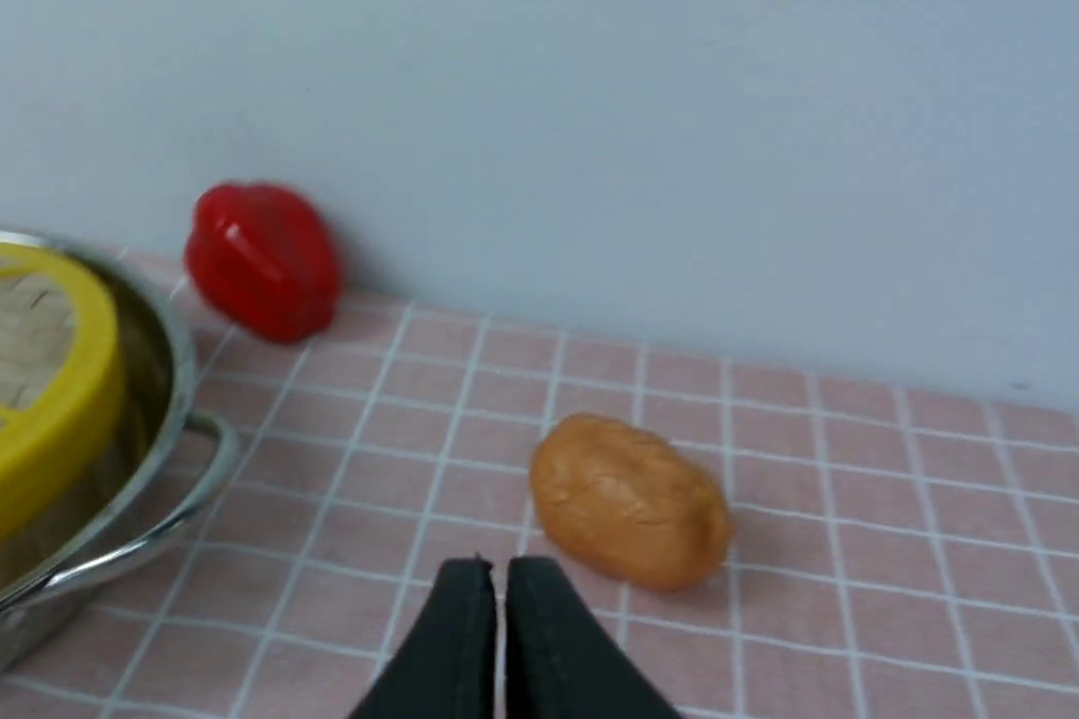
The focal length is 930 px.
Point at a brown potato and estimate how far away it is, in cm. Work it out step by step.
Location: (626, 499)
Opposite edges: (534, 451), (724, 557)
Span in pixels = sqrt((724 - 534)^2 + (557 - 451)^2) = 218 px
Physical span ≈ 8.6 cm
Depth = focal length * physical span / span in pixels = 930 * 8.6 / 218 = 36.7 cm
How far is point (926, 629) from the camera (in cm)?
37.3
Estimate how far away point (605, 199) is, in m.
0.48
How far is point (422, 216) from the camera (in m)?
0.51
